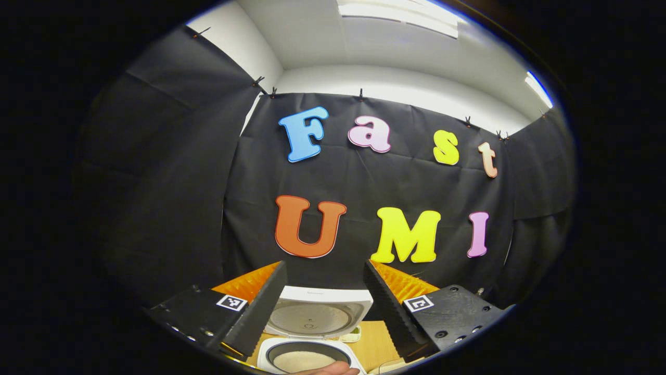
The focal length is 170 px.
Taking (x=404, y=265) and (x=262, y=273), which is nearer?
(x=262, y=273)

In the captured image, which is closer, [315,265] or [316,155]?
[315,265]

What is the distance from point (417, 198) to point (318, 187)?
473 millimetres

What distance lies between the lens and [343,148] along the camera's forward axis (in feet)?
2.520

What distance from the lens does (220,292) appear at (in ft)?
0.221

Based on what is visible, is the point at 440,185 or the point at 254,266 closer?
the point at 254,266

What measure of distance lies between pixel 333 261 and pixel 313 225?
201 millimetres

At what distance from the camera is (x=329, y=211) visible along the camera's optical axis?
2.316 feet

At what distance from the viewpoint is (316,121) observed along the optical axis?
782 millimetres

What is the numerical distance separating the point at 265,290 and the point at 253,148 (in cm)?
80.6

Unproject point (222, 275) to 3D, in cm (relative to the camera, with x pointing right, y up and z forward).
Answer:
(-55.1, -48.6, 58.2)

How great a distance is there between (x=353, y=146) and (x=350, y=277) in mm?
694

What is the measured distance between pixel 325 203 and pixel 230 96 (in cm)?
78.7

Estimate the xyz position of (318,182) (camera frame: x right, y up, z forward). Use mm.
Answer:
(-67, 41, 736)

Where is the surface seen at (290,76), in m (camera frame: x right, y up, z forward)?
(-0.473, 1.431, 1.385)

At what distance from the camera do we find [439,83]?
42.29 inches

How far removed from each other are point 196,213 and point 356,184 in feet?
2.405

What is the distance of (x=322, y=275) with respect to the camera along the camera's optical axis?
63.9 centimetres

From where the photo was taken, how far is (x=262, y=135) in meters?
0.764

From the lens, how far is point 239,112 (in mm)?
670

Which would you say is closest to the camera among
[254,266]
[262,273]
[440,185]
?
[262,273]

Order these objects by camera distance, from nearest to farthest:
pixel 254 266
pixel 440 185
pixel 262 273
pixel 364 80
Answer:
pixel 262 273, pixel 254 266, pixel 440 185, pixel 364 80

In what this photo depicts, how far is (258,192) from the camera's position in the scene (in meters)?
0.700
